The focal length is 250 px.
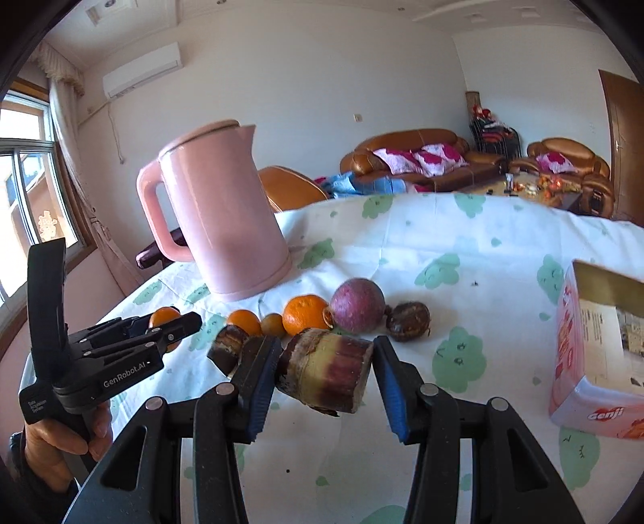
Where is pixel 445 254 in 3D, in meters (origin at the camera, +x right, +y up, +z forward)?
(0.146, 0.027, 0.273)

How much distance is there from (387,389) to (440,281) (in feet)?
0.63

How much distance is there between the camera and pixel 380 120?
2.52m

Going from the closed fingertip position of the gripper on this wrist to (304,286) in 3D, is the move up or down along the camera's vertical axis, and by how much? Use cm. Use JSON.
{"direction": "up", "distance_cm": 2.5}

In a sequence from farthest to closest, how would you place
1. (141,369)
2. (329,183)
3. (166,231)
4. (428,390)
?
(329,183), (166,231), (141,369), (428,390)

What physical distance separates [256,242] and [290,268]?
7.3 centimetres

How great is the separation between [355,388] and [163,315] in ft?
0.60

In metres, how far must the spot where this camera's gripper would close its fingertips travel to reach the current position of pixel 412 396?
0.06

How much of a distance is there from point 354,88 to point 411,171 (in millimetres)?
1296

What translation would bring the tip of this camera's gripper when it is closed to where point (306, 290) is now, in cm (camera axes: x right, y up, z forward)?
(-2.2, 2.1, 16.7)

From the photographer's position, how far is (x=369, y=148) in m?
2.38

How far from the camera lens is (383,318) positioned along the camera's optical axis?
0.23 metres

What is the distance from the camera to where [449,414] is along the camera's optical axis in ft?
0.20

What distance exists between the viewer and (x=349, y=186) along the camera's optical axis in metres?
1.27

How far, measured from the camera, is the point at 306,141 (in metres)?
2.30

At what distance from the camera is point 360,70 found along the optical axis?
85.11 inches

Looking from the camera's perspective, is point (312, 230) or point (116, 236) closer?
point (312, 230)

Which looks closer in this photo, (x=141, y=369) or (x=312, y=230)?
(x=141, y=369)

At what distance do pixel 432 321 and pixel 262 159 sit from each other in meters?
2.42

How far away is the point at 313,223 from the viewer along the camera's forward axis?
38.7 cm

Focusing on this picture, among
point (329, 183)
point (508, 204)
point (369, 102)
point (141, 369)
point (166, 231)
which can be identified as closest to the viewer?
point (141, 369)

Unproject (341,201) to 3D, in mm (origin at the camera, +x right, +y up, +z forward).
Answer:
(26, 122, 383)

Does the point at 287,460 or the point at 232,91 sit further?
the point at 232,91

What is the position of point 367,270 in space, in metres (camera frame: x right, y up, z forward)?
(0.054, 0.009, 0.306)

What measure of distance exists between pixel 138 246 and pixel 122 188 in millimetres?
606

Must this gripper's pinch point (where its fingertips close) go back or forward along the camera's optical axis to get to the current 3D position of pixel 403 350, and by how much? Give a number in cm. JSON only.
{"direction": "forward", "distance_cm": 6.1}

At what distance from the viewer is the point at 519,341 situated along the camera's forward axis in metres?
0.16
